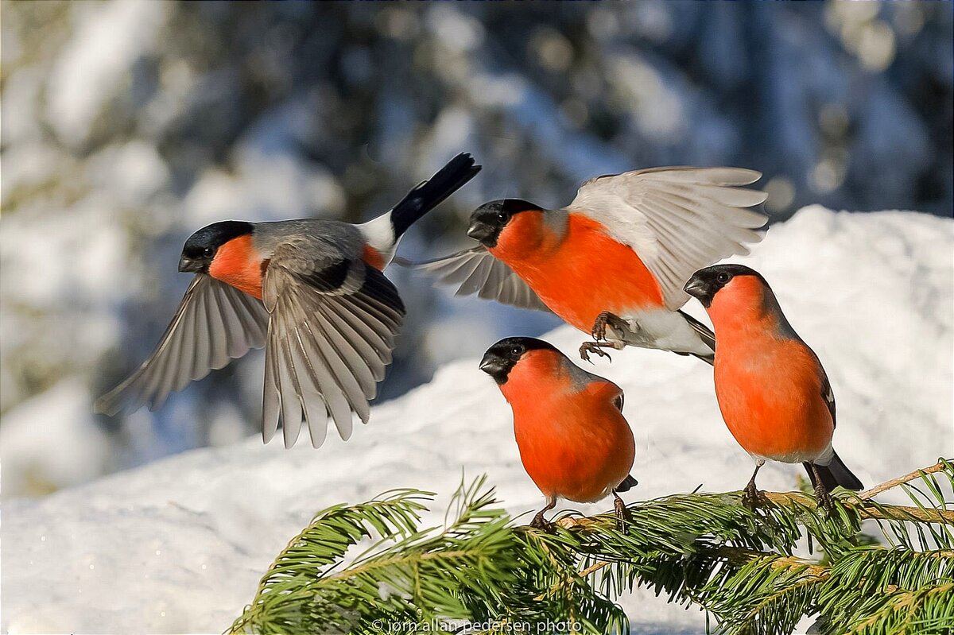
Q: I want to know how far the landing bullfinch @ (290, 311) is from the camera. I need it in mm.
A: ~707 mm
